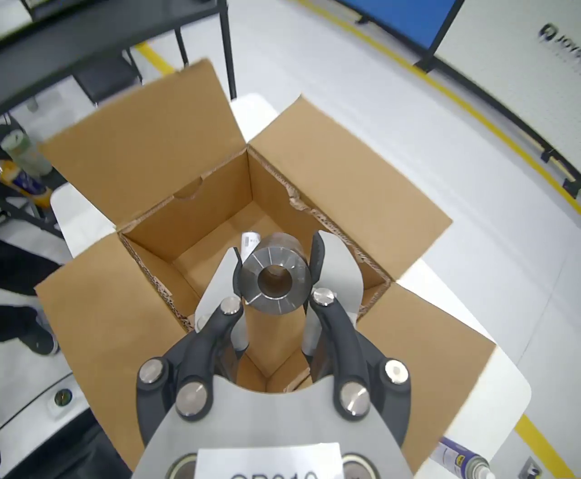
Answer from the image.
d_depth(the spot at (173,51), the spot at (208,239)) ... 98.6cm
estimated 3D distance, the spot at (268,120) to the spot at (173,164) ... 37.5cm
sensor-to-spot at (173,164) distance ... 30.3cm
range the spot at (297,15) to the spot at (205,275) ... 255.4cm
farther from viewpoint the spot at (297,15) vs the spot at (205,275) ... the spot at (297,15)
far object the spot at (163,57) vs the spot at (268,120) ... the spot at (163,57)
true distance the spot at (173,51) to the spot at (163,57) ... 9.2cm
